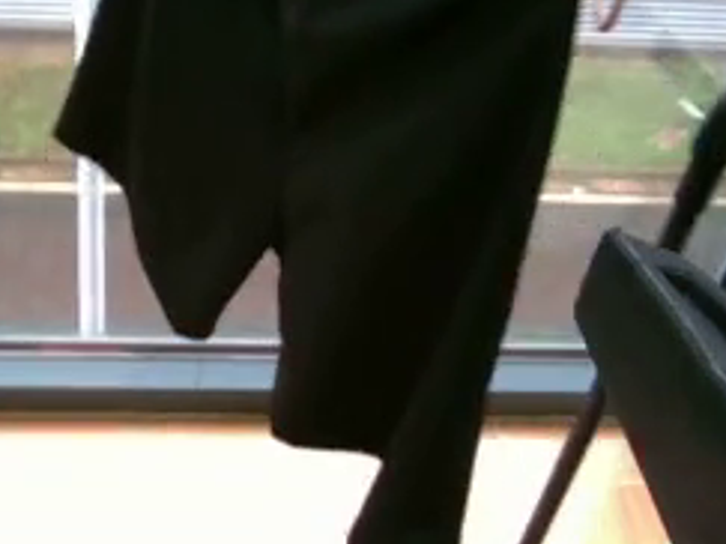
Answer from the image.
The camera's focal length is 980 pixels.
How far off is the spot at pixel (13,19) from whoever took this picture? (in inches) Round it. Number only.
45
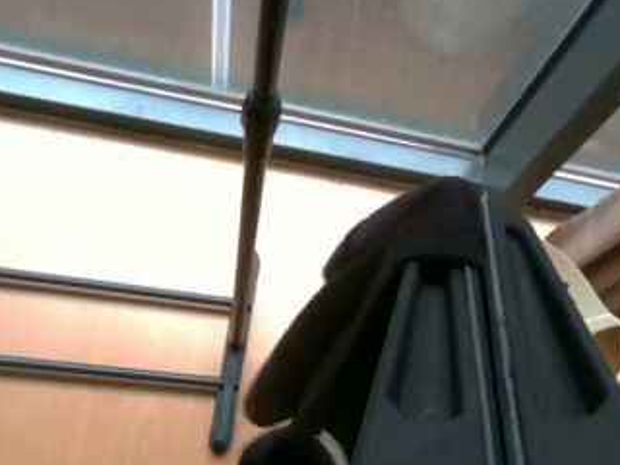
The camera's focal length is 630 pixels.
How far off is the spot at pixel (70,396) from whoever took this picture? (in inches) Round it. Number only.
45
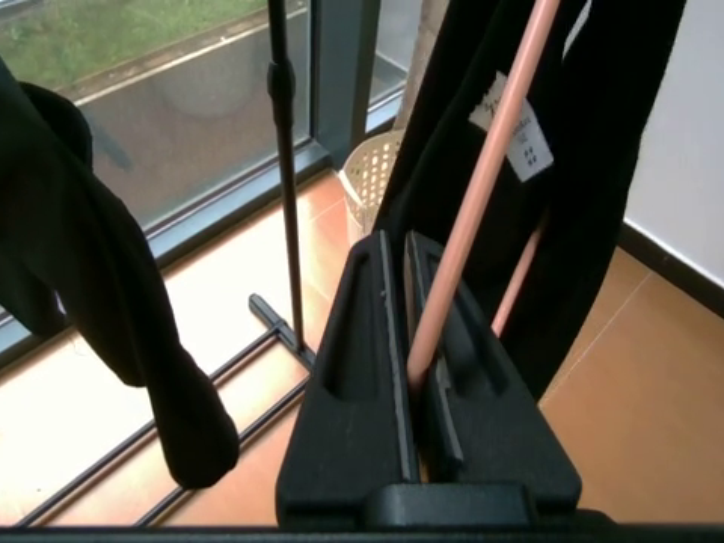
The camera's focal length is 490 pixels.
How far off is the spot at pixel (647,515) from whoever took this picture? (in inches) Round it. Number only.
42
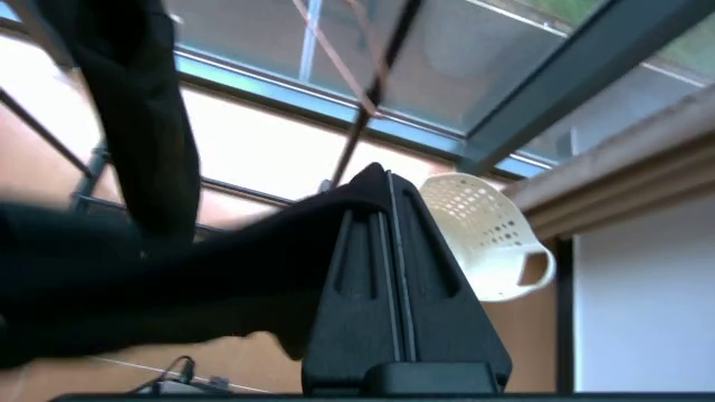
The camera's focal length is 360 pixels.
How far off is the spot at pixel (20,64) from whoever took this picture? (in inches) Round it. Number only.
45
